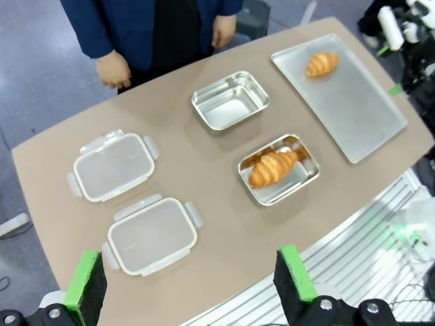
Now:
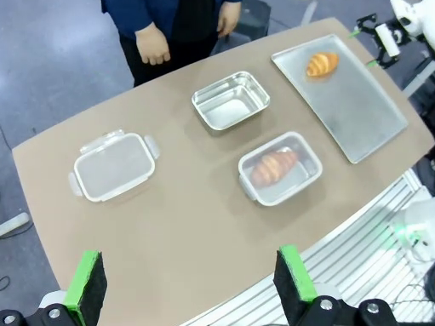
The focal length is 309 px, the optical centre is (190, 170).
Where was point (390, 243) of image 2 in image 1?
[390, 242]
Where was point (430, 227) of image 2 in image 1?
[430, 227]
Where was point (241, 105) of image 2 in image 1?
[240, 106]
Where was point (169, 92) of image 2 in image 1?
[169, 92]
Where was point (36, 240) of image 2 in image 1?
[35, 240]
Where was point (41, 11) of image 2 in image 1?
[40, 11]
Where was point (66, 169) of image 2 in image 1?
[66, 170]
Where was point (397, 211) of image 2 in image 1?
[396, 211]
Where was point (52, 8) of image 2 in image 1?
[51, 9]
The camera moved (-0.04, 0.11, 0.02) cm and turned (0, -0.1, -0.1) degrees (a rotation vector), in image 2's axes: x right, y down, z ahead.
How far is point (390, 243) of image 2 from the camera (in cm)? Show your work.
In image 1: (390, 242)
Lens distortion: too large to triangulate
Estimated depth ≈ 83.4 cm
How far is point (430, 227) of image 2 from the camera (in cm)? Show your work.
In image 1: (430, 227)
Lens distortion: too large to triangulate
Estimated depth ≈ 73.8 cm
